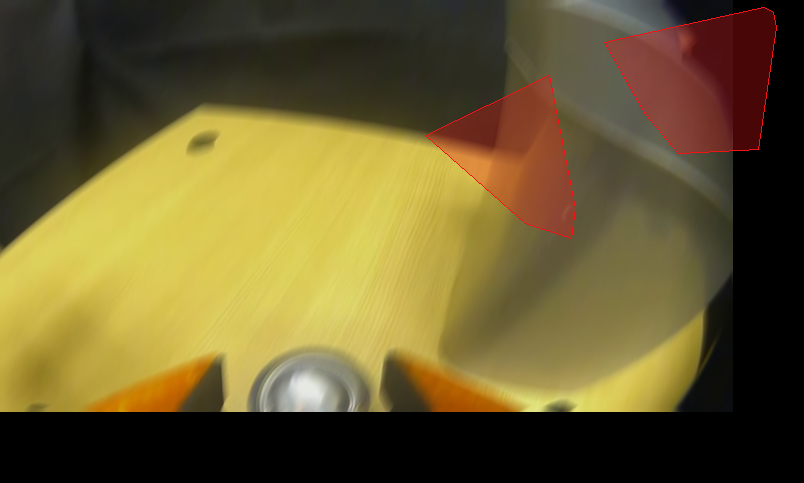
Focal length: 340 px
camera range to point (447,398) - 10 centimetres.
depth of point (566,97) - 10 centimetres.
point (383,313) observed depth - 28 centimetres.
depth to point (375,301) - 29 centimetres.
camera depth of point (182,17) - 49 centimetres.
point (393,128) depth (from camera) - 62 centimetres.
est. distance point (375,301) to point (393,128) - 43 centimetres.
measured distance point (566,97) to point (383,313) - 24 centimetres.
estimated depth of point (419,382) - 11 centimetres.
